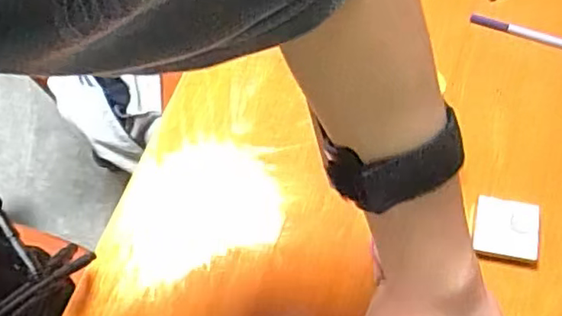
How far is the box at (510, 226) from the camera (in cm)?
48.2
